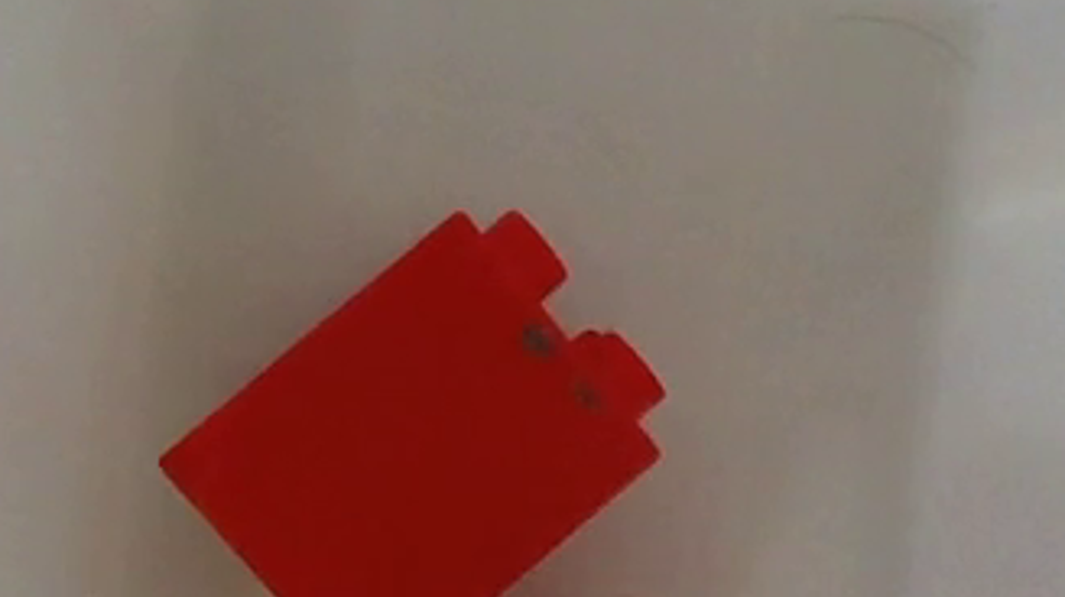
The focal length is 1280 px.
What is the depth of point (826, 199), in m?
0.161
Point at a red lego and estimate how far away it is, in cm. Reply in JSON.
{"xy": [433, 439], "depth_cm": 12.4}
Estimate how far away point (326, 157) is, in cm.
15.3
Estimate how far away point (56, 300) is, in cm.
15.0
